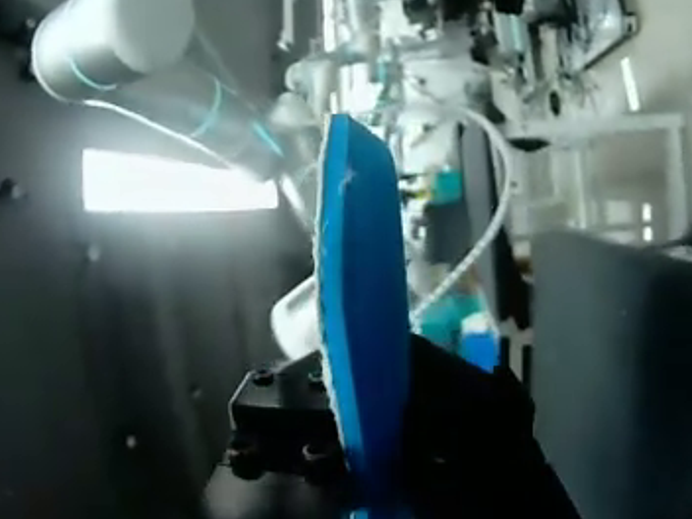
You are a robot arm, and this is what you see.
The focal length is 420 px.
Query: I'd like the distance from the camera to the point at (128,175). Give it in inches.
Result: Maybe 74.9 inches.
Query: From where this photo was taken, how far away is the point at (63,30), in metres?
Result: 0.297 metres, roughly.
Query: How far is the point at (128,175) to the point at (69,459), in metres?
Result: Estimated: 2.047 metres.
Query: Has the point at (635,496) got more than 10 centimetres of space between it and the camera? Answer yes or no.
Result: yes
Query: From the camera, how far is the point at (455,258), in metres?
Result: About 2.320 metres.
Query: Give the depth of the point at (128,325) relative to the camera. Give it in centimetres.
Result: Depth: 293.6 centimetres.
